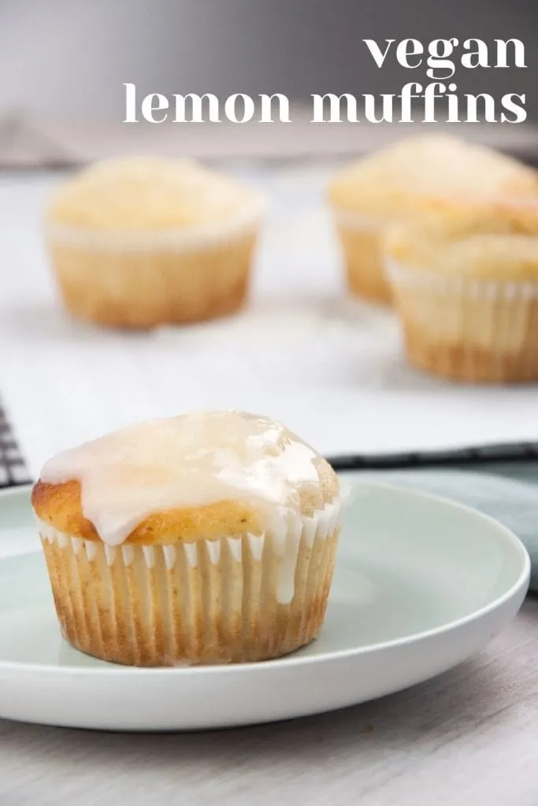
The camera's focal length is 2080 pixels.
width of the muffin at (189,540) in scene ... 63 mm
physical length of the golden brown muffin top at (183,482) ... 64 mm
length of the white paper cupcake liner at (195,593) ... 59 mm
